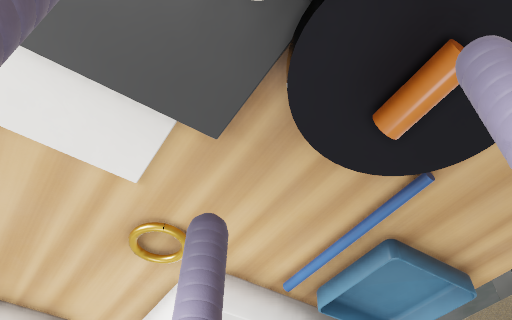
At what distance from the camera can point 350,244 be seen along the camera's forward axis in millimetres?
448

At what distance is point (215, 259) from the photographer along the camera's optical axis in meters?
0.16

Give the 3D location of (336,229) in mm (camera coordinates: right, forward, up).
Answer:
(83, 450, -72)

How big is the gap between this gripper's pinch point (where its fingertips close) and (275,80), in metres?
0.20

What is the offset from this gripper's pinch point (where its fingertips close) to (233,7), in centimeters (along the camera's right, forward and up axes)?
(-1.5, 13.8, 7.5)

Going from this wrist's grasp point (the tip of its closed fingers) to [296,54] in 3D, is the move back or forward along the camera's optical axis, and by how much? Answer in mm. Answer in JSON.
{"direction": "forward", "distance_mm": 141}

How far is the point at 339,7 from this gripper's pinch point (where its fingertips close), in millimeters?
146

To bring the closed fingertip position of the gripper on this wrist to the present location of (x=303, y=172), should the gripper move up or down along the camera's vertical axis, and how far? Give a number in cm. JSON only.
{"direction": "down", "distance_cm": 3.4}

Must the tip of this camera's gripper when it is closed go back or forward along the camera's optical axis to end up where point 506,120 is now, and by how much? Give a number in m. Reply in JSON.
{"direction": "back", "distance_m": 0.040}

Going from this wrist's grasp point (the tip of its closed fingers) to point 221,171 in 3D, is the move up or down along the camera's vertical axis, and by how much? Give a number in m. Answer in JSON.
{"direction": "down", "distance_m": 0.033}

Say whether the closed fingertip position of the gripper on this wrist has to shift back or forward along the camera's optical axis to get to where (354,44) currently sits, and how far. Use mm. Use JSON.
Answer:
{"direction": "forward", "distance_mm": 136}

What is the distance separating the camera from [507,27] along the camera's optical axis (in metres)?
0.27

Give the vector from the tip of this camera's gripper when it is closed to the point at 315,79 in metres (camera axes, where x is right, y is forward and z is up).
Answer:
(0.039, 0.153, 0.032)

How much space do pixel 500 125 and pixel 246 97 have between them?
0.24 metres

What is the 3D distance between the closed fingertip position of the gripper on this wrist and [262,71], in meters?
0.17

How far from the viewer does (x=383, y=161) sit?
34.0cm

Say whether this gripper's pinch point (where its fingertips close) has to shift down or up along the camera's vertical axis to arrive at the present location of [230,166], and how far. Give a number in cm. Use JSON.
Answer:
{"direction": "down", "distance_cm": 2.8}

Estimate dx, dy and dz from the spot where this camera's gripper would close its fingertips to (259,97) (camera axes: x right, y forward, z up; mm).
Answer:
(2, 204, 27)

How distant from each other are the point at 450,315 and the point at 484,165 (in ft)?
6.28
